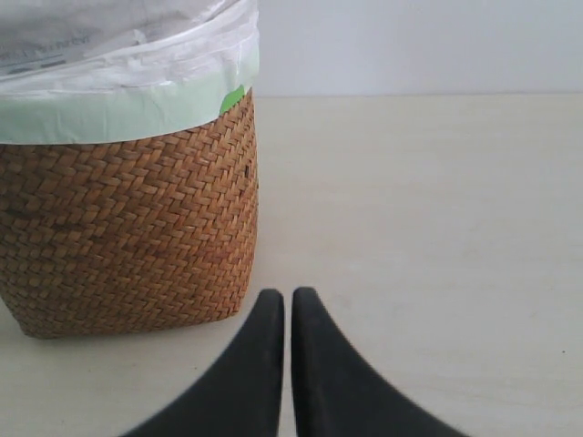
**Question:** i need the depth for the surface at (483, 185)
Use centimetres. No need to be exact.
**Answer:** From where the picture was taken, the surface at (483, 185) is about 45 cm away.

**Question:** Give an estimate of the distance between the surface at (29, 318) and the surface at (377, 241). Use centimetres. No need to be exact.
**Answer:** The real-world distance between the surface at (29, 318) and the surface at (377, 241) is approximately 27 cm.

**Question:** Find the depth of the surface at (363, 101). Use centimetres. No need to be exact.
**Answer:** From the lens, the surface at (363, 101) is about 64 cm away.

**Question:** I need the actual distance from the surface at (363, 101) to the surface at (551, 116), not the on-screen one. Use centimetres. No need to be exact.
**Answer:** The surface at (551, 116) lies at a distance from the surface at (363, 101) of about 23 cm.

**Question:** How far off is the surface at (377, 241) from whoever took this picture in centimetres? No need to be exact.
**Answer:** Seen from the camera, the surface at (377, 241) lies at a depth of 39 cm.

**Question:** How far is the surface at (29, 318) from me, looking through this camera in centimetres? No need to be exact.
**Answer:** Seen from the camera, the surface at (29, 318) lies at a depth of 30 cm.

